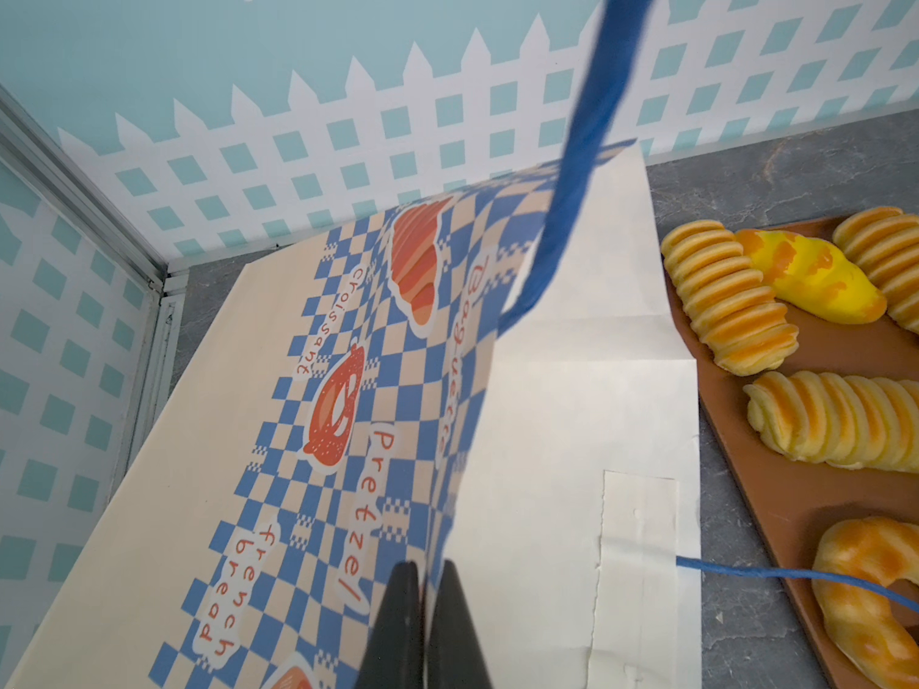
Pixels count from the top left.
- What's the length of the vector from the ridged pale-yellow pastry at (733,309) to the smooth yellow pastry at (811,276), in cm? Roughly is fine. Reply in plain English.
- About 8 centimeters, straight-line.
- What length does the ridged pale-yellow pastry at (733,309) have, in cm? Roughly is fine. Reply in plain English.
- Best guess, 14 centimeters.
